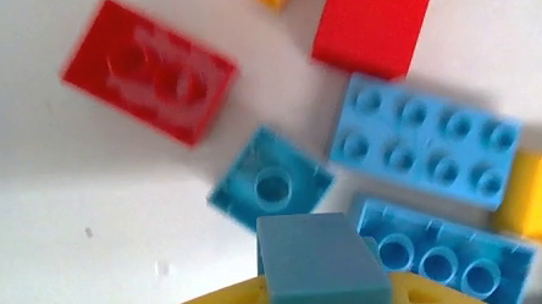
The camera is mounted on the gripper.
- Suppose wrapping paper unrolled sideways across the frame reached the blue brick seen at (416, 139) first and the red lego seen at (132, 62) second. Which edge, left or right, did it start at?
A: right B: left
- A
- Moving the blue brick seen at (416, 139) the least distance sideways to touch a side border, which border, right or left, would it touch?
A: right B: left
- A
